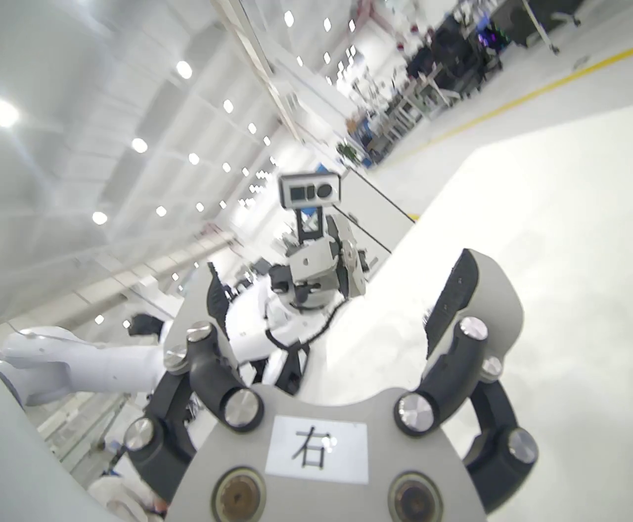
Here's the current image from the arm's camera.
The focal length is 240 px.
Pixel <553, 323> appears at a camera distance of 19.4 cm.
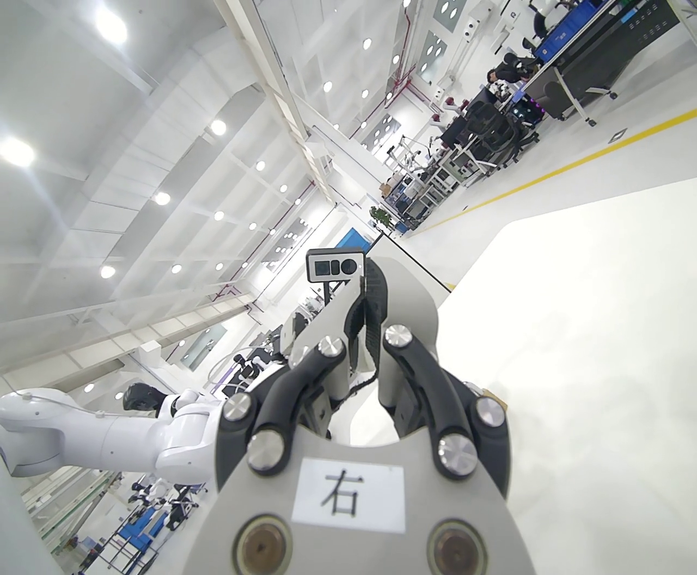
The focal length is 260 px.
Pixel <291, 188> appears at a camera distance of 635.9 cm.
